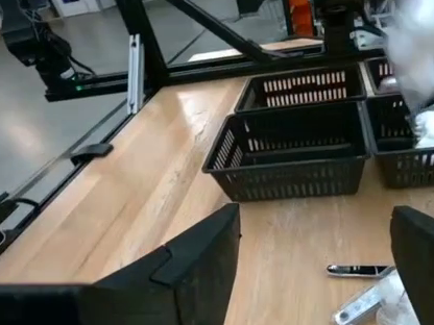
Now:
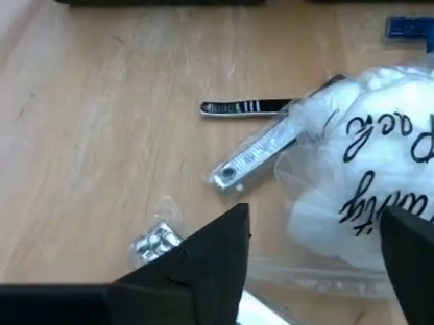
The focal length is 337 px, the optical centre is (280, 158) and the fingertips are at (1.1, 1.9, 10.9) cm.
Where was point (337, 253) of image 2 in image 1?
out of view
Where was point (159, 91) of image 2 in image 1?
[296, 257]
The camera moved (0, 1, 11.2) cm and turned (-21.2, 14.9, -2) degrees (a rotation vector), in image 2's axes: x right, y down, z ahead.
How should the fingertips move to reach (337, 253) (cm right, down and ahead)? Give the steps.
In image 1: out of view, so can't triangulate
Estimated depth ≈ 11.2 cm
Right of the camera = (x − centre x) × depth ÷ focal length = (337 − 280) × 11.2 ÷ 337 = 1.9 cm
Down from the camera = (y − centre y) × depth ÷ focal length = (253 − 158) × 11.2 ÷ 337 = 3.2 cm
From the fingertips = (right, down, depth) − fingertips = (1.9, 3.2, 11.2) − (1.1, 1.9, 10.9) = (0.8, 1.3, 0.3) cm
Would the fingertips close on that exact spot? maybe
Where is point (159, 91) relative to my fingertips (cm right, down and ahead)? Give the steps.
In image 1: (296, 257)
Lens distortion: small
Without the rotation = (296, 257) rotated by (21.2, -14.9, 2) degrees = (206, 129)
Disparity in x = 206 − 159 = 47 px
Pixels from centre = 206 − 280 = -74 px
Depth = (focal length × move right − pixels from centre × move ahead) ÷ disparity = (337 × 0 − (-74) × 11.2) ÷ 47 = (0 − (-828.8)) ÷ 47 = 828.8 ÷ 47 = 17.6 cm
Right of the camera = (x − centre x) × depth ÷ focal length = (159 − 280) × 17.6 ÷ 337 = -6.3 cm
Down from the camera = (y − centre y) × depth ÷ focal length = (91 − 158) × 17.6 ÷ 337 = -3.5 cm
From the fingertips = (right, down, depth) − fingertips = (-6.3, -3.5, 17.6) − (1.1, 1.9, 10.9) = (-7.4, -5.4, 6.7) cm
Would the fingertips close on that exact spot? no
